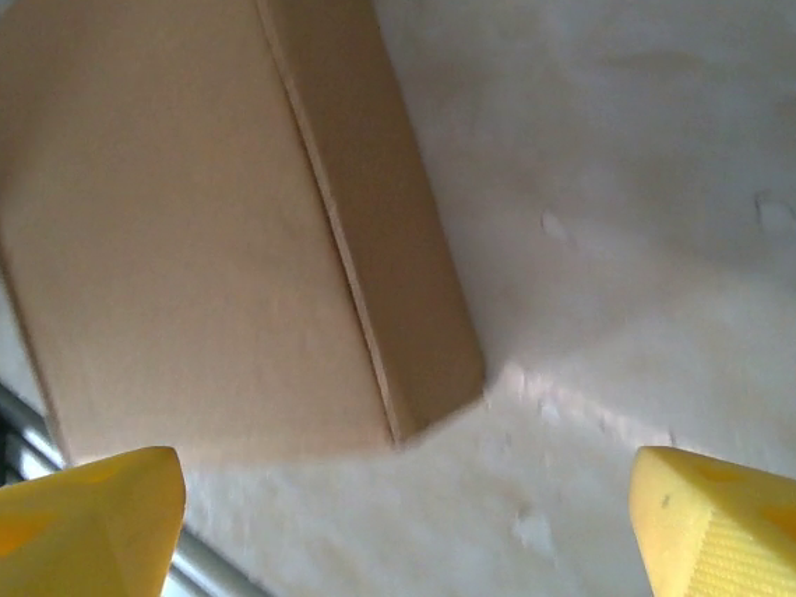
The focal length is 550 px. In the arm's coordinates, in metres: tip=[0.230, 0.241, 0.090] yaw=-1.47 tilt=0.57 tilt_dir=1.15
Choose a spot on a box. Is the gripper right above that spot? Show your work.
Box: at (187, 146)
Spot straight below the gripper: (537, 345)
Offset right in the image ≈ -0.080 m
Offset up in the image ≈ 0.057 m
Image right, in the arm's axes = (cos(yaw), sin(yaw)) = (cos(-1.47), sin(-1.47)) = (0.101, -0.995)
Image up, in the arm's axes = (-sin(yaw), cos(yaw)) = (0.995, 0.101)
Move = offset right × image right + offset up × image up = -0.080 × (0.101, -0.995) + 0.057 × (0.995, 0.101) = (0.049, 0.085) m
Goal = tip + move = (0.230, 0.241) + (0.049, 0.085) = (0.279, 0.326) m
Length of the move = √(0.049² + 0.085²) = 0.098 m
Lined up (within 0.02 m)? 0.098 ≥ 0.02, so no
